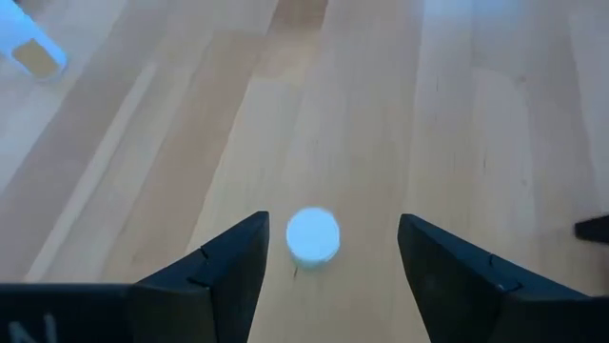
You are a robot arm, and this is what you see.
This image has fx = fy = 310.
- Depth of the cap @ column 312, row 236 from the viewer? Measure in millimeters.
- About 150 mm.
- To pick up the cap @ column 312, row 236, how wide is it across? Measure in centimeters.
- About 2.7 cm.
